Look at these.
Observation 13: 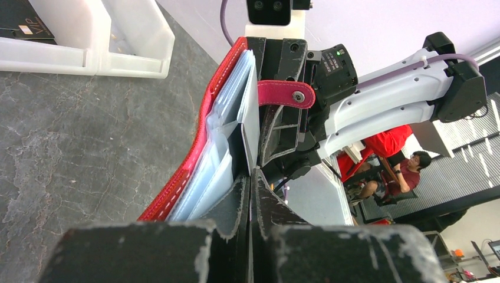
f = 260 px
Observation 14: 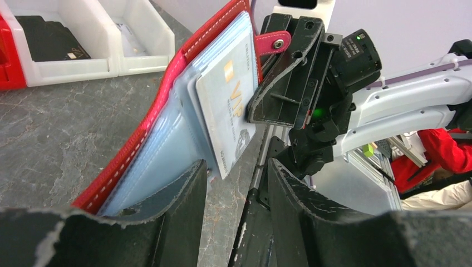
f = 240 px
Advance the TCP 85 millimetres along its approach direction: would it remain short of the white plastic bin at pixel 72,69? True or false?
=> True
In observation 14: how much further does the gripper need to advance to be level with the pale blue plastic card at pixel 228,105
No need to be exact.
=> About 26 millimetres
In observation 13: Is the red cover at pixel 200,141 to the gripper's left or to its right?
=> Left
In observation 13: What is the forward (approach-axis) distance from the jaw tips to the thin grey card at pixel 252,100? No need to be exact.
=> About 23 millimetres
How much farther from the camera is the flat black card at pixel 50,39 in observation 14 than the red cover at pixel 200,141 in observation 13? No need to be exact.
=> 258 millimetres
